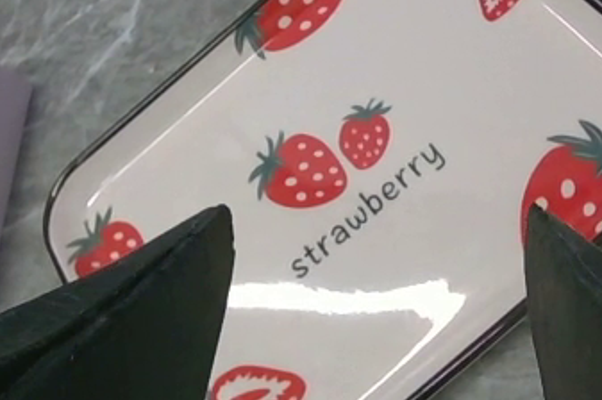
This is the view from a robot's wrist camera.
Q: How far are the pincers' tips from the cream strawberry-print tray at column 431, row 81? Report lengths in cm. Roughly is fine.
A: 28 centimetres
